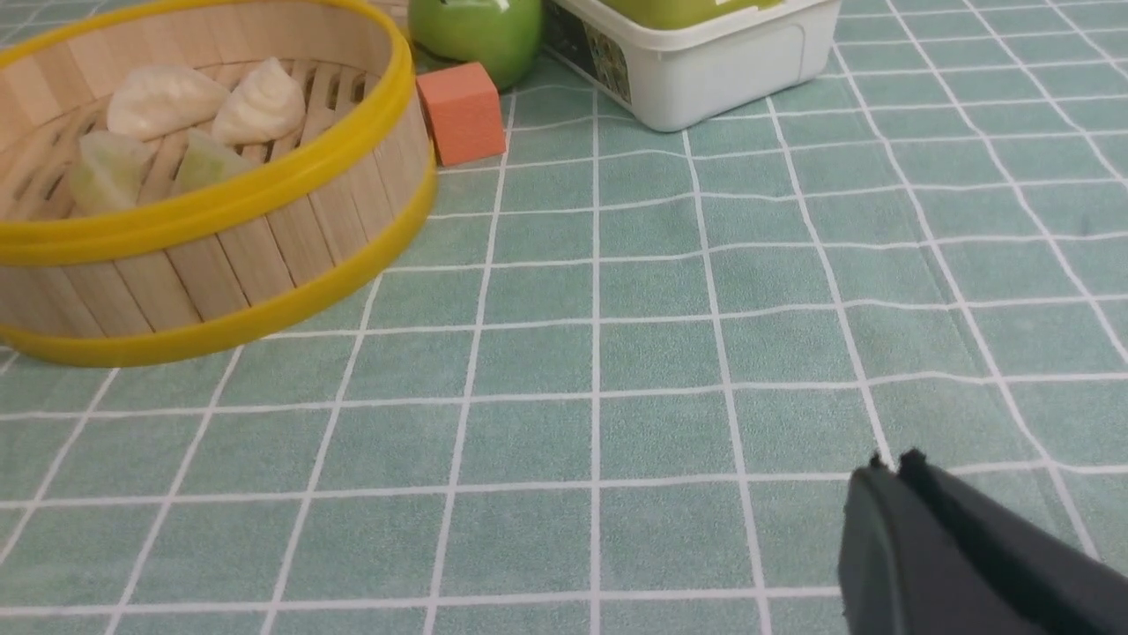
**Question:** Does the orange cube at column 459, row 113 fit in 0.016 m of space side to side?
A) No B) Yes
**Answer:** A)

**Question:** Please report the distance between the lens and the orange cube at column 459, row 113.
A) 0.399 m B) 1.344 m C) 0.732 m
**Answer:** A)

